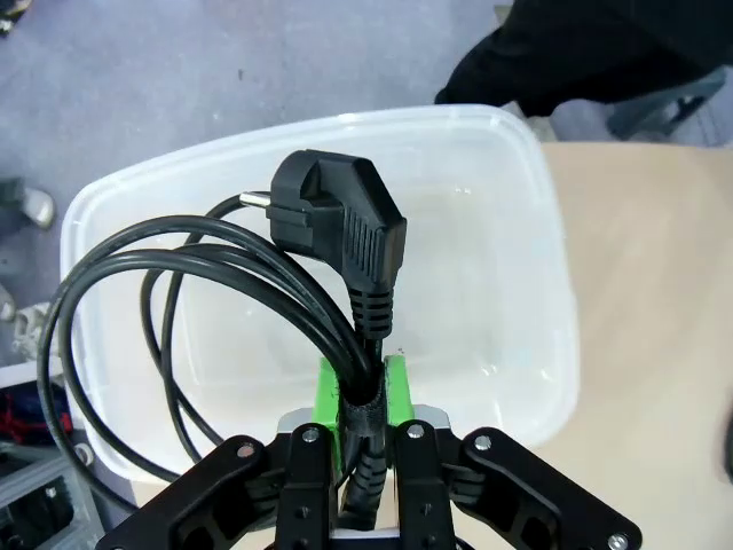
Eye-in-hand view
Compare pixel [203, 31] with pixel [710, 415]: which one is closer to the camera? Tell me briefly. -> Comparing pixel [203, 31] with pixel [710, 415], the nearer to the camera is pixel [710, 415].
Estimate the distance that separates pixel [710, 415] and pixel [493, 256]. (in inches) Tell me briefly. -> Measured in 3D, the distance from pixel [710, 415] to pixel [493, 256] is 13.0 inches.
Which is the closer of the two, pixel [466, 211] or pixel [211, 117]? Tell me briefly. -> Between pixel [211, 117] and pixel [466, 211], the nearer to the camera turns out to be pixel [466, 211].
